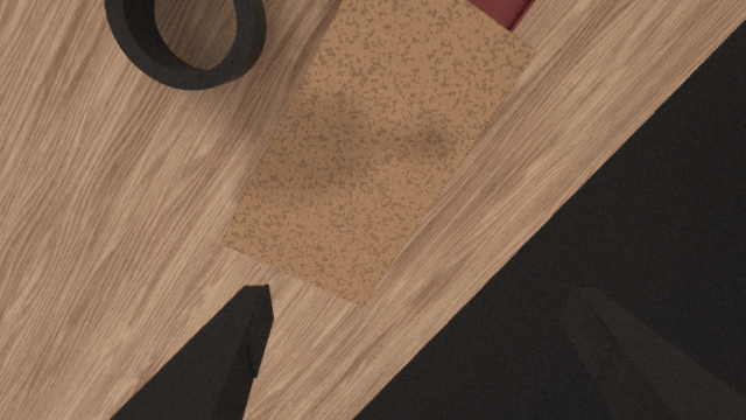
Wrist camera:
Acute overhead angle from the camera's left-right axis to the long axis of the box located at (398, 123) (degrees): 59
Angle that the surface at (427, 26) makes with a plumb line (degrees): 90
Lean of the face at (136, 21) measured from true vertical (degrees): 0
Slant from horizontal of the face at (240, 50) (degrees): 1
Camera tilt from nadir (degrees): 23
